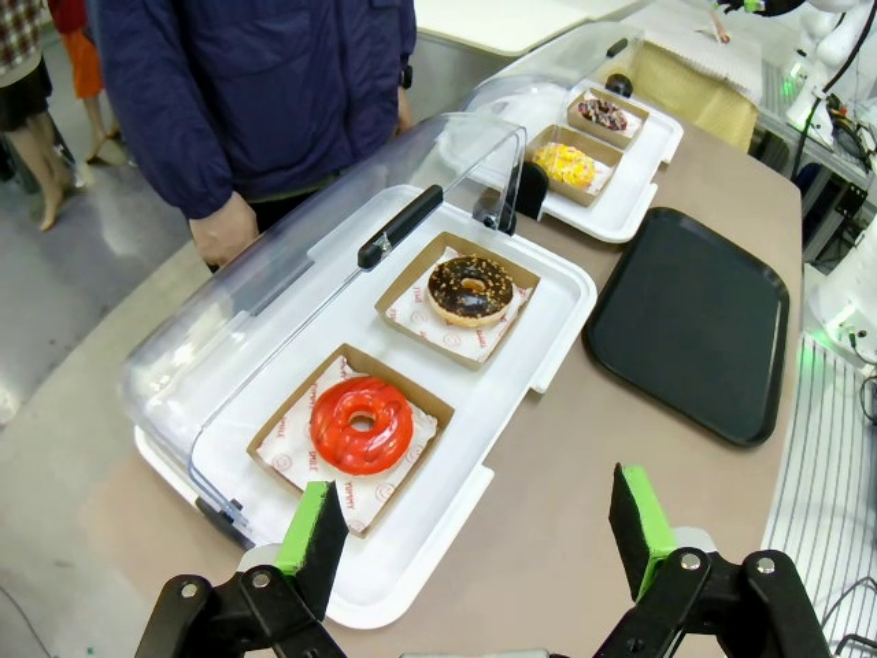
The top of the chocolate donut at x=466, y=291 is three centimetres above the tabletop.
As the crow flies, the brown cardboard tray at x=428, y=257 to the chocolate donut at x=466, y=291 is seven centimetres.
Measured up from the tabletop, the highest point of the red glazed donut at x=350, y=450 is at five centimetres.
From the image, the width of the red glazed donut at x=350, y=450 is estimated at nine centimetres.
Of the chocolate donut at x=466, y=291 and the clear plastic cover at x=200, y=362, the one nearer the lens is the clear plastic cover.
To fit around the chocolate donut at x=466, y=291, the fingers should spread nine centimetres.
